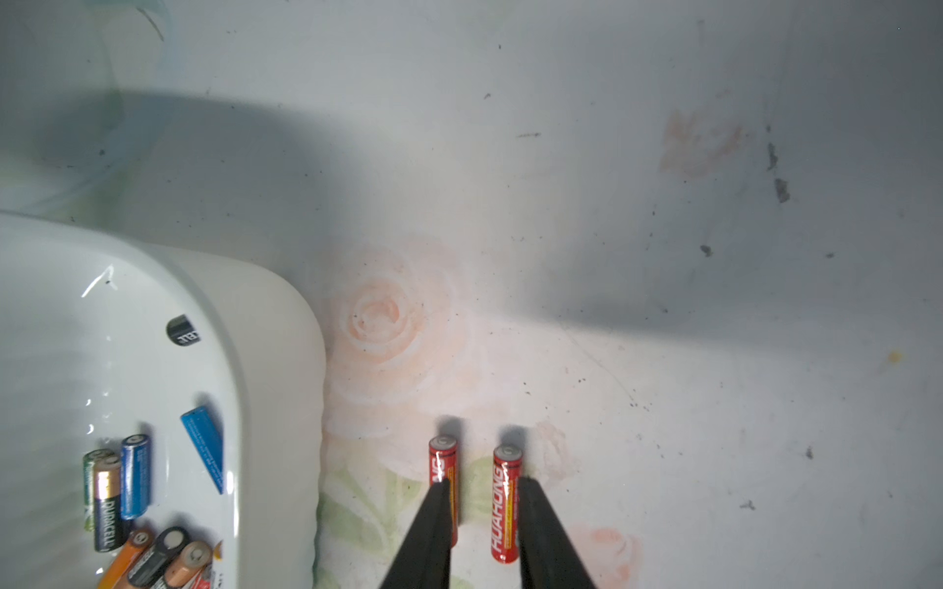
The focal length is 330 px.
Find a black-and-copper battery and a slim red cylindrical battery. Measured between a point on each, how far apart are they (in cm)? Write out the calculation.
Black-and-copper battery: at (106, 471), depth ≈ 18.0 cm
Slim red cylindrical battery: at (509, 457), depth ≈ 14.7 cm
Difference across the image ≈ 21.7 cm
Depth difference = 18.0 − 14.7 = 3.3 cm
Distance = √(difference across the image² + depth difference²) = √(21.7² + 3.3²) = 21.9 cm
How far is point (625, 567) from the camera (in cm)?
15.7
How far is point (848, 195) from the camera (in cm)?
12.4
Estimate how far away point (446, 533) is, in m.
0.080
